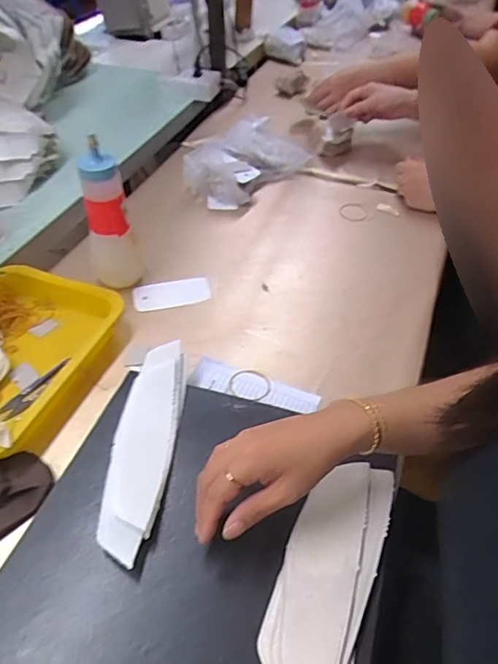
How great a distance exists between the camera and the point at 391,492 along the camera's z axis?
1.512 feet

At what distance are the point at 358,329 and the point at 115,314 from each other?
0.997ft

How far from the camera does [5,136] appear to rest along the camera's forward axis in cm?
77.9

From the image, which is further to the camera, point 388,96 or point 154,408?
point 388,96

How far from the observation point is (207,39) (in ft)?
3.600

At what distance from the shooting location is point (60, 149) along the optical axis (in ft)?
2.844

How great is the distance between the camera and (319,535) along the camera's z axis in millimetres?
429

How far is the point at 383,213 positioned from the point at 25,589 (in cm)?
71.0

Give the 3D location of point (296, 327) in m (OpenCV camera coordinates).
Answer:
(0.061, -0.005, 0.654)

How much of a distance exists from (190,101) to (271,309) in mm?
595

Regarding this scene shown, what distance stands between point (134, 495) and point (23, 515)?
11.1 centimetres

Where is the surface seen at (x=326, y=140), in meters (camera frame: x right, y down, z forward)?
(0.142, -0.350, 0.917)

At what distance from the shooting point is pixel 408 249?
757 mm

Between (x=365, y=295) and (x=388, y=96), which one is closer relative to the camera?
(x=365, y=295)

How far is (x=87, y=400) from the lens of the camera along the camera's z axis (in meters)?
0.561

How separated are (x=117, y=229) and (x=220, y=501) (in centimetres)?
38.8

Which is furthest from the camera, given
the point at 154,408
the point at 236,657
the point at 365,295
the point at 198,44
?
the point at 198,44

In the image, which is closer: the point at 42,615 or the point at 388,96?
the point at 42,615

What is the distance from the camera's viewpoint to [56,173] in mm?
844

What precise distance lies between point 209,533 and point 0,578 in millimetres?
179

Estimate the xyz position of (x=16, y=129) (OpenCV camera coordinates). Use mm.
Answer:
(-367, -320, 793)

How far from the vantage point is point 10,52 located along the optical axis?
858 mm

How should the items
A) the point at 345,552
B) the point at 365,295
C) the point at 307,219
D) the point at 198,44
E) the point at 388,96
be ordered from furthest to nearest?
the point at 198,44 > the point at 388,96 > the point at 307,219 > the point at 365,295 > the point at 345,552
